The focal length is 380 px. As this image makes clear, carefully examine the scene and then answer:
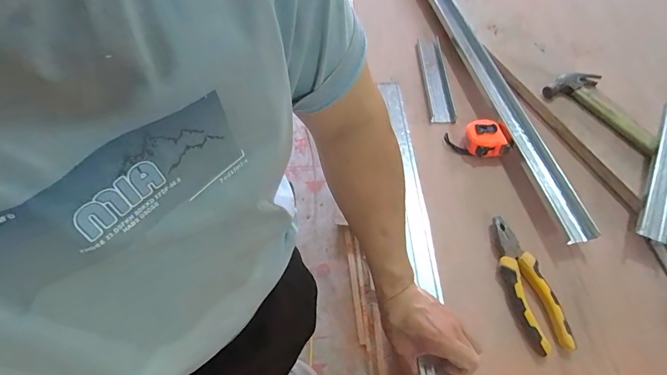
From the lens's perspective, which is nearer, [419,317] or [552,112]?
[419,317]

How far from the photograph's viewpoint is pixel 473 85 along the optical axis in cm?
71.1

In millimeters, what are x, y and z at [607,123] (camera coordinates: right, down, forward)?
(481, -113, 637)

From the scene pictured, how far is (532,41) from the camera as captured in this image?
777 millimetres

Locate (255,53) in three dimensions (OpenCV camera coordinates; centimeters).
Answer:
(-4.6, -8.0, 22.5)

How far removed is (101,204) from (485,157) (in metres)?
0.60

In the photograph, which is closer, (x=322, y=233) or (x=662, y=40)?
(x=662, y=40)

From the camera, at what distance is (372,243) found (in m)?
0.44

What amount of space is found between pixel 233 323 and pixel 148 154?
22.5 cm

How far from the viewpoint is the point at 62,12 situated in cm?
15.2

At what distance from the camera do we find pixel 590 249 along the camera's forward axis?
551mm

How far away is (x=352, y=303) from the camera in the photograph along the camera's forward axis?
1.26m

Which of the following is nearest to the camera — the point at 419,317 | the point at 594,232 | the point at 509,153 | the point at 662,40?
the point at 419,317

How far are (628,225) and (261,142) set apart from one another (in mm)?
602

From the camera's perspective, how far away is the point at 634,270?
0.54 meters

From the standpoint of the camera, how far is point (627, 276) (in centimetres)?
53.5

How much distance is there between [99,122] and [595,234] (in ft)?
2.04

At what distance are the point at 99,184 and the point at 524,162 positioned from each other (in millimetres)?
594

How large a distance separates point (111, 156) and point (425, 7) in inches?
33.48

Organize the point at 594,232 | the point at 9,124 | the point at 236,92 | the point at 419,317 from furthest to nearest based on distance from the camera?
the point at 594,232 > the point at 419,317 > the point at 236,92 > the point at 9,124

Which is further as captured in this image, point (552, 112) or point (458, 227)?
point (552, 112)

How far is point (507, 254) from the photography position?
54.5 cm

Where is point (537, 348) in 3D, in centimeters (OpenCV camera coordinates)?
(26.8, 21.1, 48.4)
